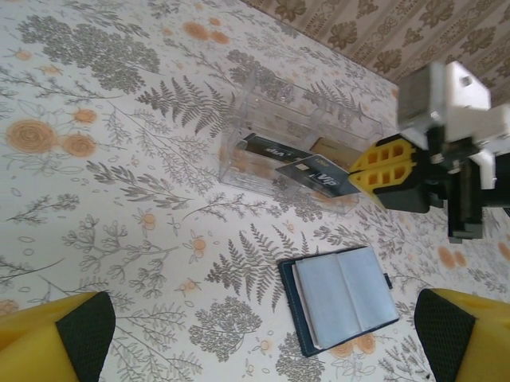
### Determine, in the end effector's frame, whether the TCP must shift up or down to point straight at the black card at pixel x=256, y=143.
down

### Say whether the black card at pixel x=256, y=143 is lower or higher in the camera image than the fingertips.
higher

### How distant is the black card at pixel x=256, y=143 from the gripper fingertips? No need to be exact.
0.27 m

